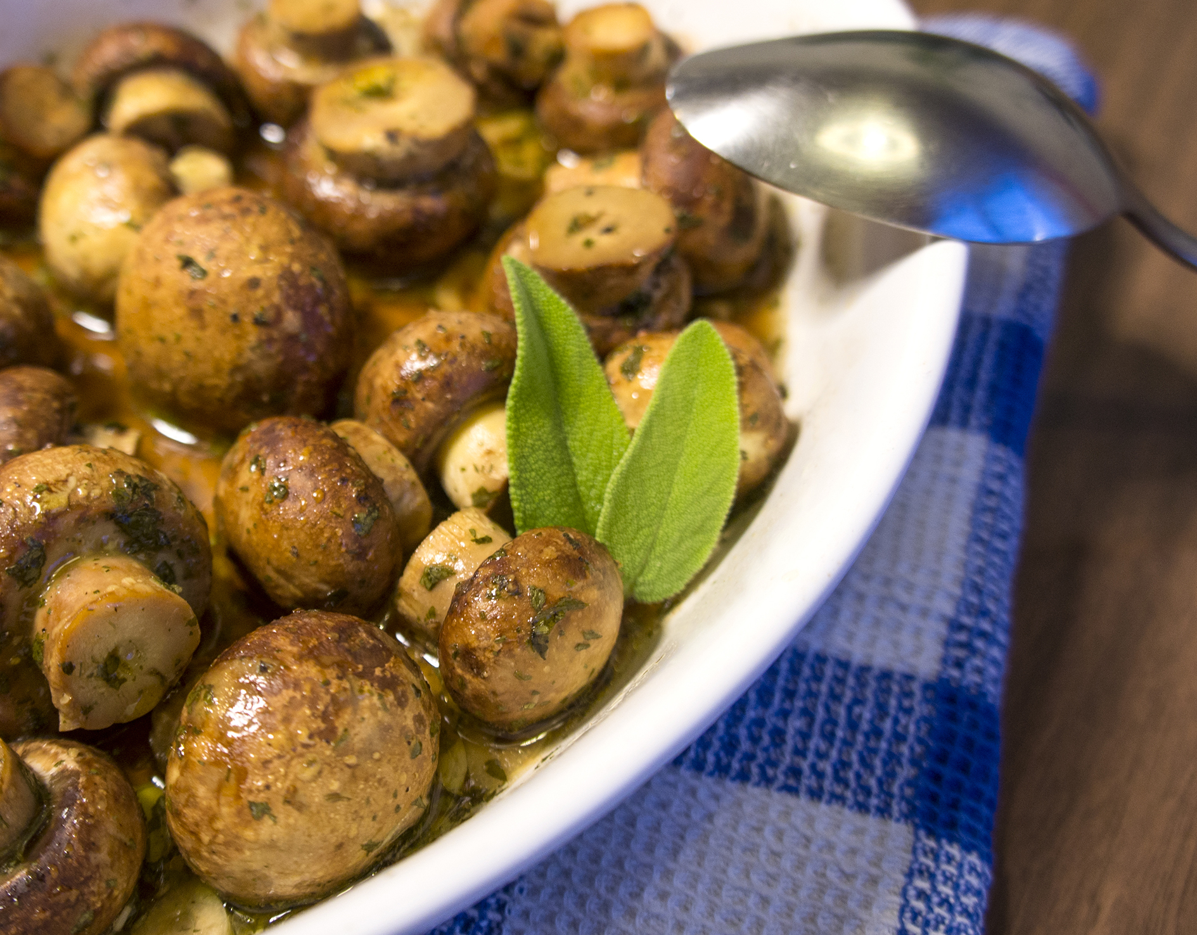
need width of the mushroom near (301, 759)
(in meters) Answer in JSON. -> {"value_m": 0.035}
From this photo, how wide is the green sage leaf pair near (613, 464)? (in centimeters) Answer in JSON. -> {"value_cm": 3.6}
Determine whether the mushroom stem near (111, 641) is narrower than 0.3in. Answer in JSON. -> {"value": false}
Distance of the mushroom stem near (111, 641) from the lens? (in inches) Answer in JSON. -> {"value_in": 6.5}
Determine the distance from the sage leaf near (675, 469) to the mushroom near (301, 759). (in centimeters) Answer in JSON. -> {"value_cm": 6.4}
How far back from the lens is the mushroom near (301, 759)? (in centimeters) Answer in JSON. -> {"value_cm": 15.5}
